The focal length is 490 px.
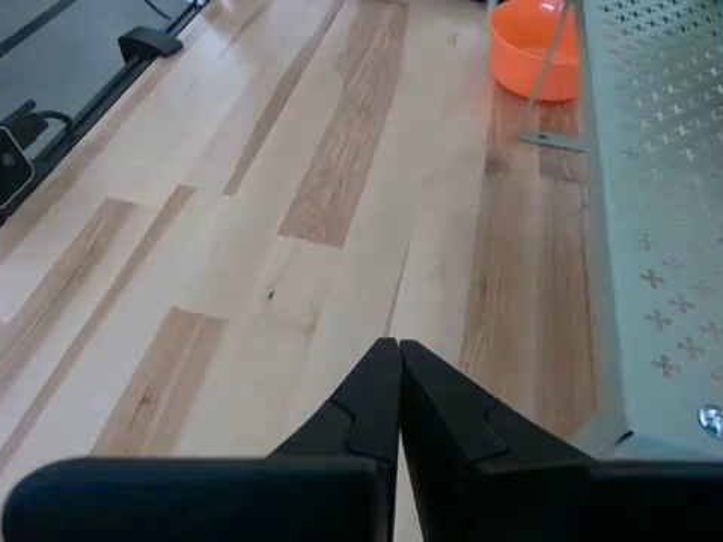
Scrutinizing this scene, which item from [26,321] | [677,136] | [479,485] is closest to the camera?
[479,485]

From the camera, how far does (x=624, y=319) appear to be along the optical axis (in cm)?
14.7

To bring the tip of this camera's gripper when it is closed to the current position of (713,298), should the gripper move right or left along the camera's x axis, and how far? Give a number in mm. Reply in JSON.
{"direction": "right", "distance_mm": 102}

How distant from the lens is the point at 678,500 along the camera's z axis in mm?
35

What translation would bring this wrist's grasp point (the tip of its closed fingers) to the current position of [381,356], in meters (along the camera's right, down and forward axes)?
(-0.004, -0.003, -0.015)

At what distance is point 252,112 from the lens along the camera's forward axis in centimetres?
42.0

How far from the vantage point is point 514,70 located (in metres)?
0.434

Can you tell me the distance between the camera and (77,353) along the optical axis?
0.896ft

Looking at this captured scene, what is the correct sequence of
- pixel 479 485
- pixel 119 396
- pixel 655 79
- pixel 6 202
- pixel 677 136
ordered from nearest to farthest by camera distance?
1. pixel 479 485
2. pixel 677 136
3. pixel 655 79
4. pixel 119 396
5. pixel 6 202

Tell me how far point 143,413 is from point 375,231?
0.186m

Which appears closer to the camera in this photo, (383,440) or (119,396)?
(383,440)

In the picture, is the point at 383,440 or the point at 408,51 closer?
the point at 383,440

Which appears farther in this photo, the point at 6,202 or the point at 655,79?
the point at 6,202

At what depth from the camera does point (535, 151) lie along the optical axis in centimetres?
40.9

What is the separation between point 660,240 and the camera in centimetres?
16.8

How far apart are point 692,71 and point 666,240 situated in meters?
0.122

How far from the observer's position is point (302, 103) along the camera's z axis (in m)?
0.431

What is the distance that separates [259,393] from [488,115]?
0.317 metres

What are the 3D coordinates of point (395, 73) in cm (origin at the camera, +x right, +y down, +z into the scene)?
(3.2, -19.1, 46.9)

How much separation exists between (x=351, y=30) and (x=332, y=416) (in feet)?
1.721

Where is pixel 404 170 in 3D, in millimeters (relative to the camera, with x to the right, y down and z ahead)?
(33, -79, 384)

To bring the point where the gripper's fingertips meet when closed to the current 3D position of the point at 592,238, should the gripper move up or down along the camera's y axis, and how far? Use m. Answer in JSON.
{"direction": "up", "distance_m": 0.031}

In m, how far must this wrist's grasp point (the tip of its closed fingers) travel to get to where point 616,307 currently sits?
0.082

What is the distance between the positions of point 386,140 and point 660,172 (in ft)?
0.809

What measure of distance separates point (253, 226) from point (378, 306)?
0.107 meters

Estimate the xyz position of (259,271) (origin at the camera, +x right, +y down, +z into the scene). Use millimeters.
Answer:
(-67, 1, 316)

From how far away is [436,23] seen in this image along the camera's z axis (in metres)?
0.536
